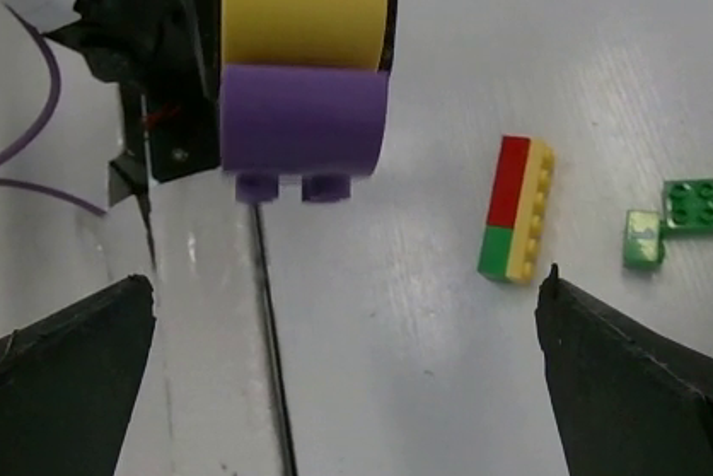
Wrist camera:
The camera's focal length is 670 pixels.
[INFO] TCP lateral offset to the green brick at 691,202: 20.7 cm to the right.
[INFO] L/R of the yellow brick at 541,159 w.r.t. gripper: Right.
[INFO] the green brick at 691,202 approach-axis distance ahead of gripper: 19.1 cm.
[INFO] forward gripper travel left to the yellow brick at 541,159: 23.0 cm.
